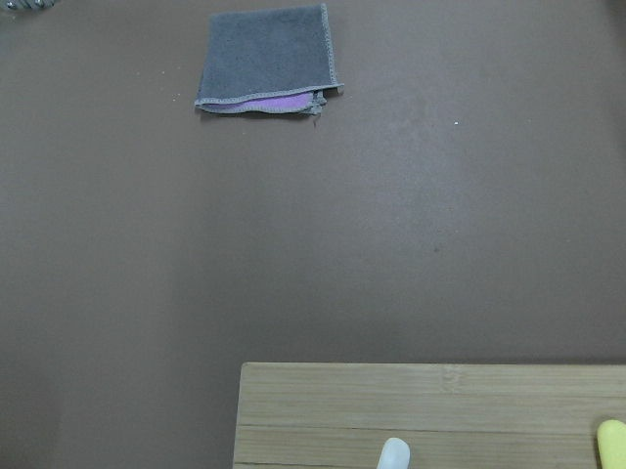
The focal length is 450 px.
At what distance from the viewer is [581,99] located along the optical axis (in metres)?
0.399

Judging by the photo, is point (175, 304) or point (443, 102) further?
point (443, 102)

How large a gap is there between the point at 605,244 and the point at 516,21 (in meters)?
0.239

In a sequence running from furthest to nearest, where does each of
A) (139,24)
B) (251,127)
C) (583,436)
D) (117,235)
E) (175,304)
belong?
1. (139,24)
2. (251,127)
3. (117,235)
4. (175,304)
5. (583,436)

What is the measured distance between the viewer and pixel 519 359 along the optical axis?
0.317 meters

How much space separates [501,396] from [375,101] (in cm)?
26.9

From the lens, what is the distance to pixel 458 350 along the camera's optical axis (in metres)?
0.324

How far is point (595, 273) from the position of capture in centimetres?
33.7

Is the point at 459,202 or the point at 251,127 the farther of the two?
the point at 251,127

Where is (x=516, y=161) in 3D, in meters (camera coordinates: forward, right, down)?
(0.380, 0.171, -0.060)

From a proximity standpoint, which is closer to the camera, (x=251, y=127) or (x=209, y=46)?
(x=251, y=127)

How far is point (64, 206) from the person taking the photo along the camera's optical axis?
40.5 centimetres

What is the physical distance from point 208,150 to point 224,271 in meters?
0.119

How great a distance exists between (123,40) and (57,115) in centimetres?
10.9

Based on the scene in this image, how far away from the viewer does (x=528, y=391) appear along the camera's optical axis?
0.961 feet

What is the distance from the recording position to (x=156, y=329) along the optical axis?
1.154ft

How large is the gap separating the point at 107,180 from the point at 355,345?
0.268 m

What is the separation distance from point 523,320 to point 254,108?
0.948 ft

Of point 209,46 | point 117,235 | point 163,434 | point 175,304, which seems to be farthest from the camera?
point 209,46

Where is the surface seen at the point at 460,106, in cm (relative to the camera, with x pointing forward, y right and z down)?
(40.9, 13.2, -11.5)

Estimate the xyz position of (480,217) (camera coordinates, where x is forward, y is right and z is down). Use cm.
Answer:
(36.3, 13.4, -1.3)

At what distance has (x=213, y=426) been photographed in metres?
0.319

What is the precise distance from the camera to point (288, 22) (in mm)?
455
